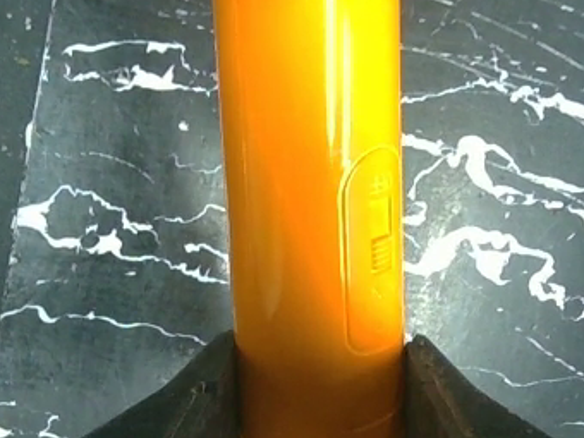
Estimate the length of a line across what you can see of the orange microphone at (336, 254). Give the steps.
Physical size ≈ 3.1 cm
Endpoints: (230, 257), (400, 253)
Size in the image = √((400 - 230)² + (257 - 253)²) = 170 px
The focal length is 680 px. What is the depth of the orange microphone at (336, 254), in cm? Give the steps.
Distance from the camera = focal length · physical size / size in the image = 680 · 3.1 / 170 = 12.4 cm
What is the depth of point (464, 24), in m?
0.289
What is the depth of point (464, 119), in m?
0.295
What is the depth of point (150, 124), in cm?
25.8
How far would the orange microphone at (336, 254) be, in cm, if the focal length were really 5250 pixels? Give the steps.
Distance from the camera = focal length · physical size / size in the image = 5250 · 3.1 / 170 = 95.7 cm
